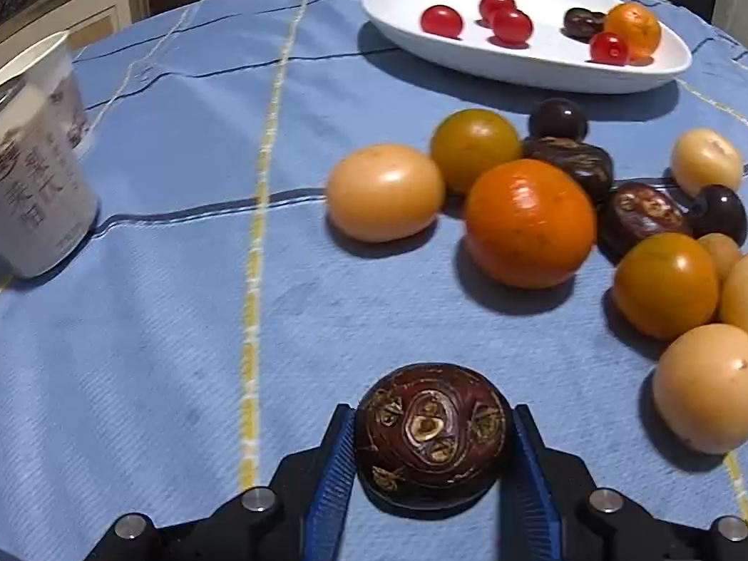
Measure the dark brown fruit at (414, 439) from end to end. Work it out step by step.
Actual span ~ 4.0 cm
Edge pixels: (354, 439), (511, 439)
Span in pixels = 511 - 354 = 157 px
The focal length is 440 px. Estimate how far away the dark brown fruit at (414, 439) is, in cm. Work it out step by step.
Depth = focal length * actual span / span in pixels = 440 * 4.0 / 157 = 11.2 cm
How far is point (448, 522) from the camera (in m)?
0.11
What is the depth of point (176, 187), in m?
0.19
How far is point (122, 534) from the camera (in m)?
0.06
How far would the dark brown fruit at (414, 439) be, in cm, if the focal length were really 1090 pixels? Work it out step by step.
Depth = focal length * actual span / span in pixels = 1090 * 4.0 / 157 = 27.8 cm
